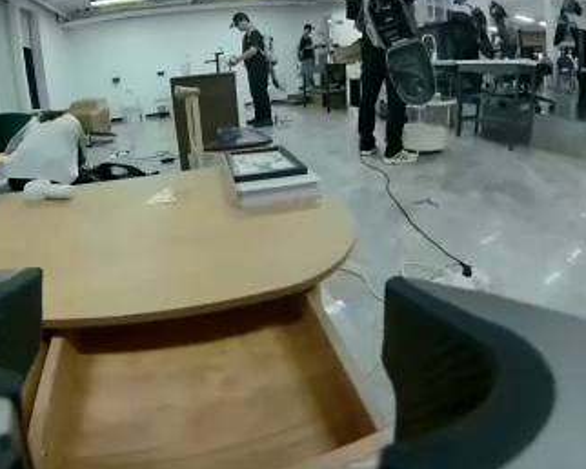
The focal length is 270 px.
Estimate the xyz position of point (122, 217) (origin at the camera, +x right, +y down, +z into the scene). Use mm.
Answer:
(-320, -18, 467)

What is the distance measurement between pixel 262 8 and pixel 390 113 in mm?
3946

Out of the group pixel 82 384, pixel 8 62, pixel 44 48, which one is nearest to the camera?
pixel 82 384

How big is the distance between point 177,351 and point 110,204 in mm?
354

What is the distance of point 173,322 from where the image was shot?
40.4cm

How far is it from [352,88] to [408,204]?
306.7 centimetres

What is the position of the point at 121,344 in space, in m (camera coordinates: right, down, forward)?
(-0.232, 0.175, 0.356)

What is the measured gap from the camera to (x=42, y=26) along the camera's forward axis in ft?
8.345

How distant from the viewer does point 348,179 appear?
6.181ft

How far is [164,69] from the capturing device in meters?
3.895

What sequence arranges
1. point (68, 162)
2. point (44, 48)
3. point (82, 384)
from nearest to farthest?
point (82, 384) < point (68, 162) < point (44, 48)

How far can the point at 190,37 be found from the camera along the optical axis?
378.7 centimetres

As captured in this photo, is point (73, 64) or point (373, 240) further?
point (73, 64)

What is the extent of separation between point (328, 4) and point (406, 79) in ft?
13.889

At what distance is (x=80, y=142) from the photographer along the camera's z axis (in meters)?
1.364

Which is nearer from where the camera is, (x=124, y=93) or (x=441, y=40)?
(x=441, y=40)

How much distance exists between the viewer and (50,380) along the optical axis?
0.234m

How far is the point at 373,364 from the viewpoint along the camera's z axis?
758 millimetres

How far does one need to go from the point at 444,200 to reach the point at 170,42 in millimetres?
4833

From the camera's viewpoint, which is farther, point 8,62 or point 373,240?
point 8,62

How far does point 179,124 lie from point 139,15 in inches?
153.46

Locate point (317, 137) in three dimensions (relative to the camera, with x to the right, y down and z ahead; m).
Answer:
(0.303, -1.046, 2.970)

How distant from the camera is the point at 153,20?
340.4 cm
